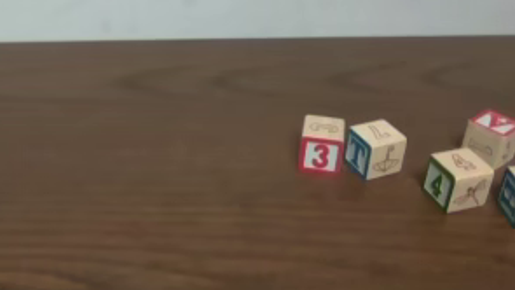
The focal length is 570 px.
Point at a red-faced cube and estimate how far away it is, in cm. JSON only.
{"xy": [322, 138], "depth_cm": 40.3}
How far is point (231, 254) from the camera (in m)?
0.34
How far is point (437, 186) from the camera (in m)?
0.38
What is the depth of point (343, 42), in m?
0.62
